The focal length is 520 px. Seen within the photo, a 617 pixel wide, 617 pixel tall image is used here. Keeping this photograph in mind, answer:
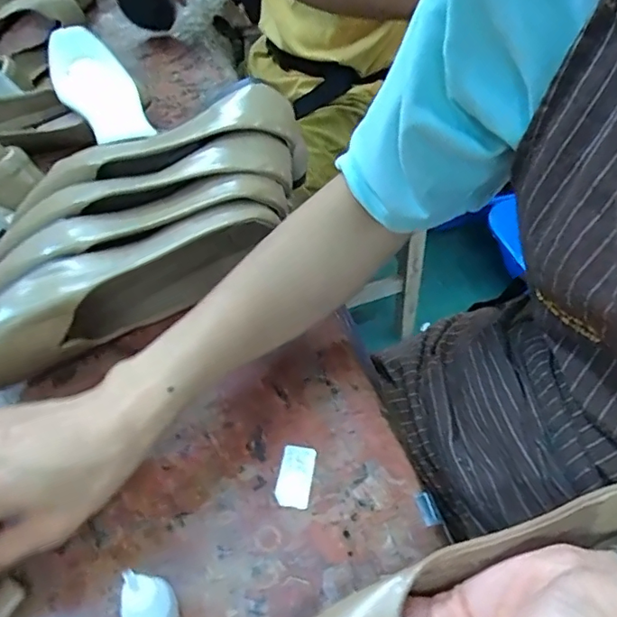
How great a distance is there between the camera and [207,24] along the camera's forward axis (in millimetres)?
893

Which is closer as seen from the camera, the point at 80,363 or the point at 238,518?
the point at 238,518

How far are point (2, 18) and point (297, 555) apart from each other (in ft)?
2.625

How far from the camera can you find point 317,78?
2.558 ft

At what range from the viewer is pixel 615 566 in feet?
0.741

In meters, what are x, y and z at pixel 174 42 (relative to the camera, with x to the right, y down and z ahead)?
(-0.218, -0.432, 0.849)

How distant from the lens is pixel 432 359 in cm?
43.5

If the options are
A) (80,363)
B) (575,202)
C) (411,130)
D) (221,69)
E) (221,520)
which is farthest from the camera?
(221,69)

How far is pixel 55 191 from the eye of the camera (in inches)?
16.22

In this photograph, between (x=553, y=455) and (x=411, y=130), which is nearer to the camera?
(x=411, y=130)

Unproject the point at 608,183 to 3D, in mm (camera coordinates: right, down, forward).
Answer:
(115, -48, 200)

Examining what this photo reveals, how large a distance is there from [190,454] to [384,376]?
0.197 metres

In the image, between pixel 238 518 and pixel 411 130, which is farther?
pixel 238 518

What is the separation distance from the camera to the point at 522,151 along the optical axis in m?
0.254

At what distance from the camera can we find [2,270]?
365mm

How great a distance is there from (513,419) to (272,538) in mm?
181

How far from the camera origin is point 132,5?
28.22 inches

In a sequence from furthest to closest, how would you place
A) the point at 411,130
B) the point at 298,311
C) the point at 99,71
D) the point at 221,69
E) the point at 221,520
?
1. the point at 221,69
2. the point at 99,71
3. the point at 298,311
4. the point at 221,520
5. the point at 411,130

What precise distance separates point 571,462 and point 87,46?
661 millimetres

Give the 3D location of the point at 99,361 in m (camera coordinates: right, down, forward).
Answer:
(-0.159, 0.040, 0.397)

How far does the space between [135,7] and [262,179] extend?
490mm

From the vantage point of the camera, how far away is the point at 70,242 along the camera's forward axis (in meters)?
0.368

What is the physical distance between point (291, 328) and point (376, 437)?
9.2 cm
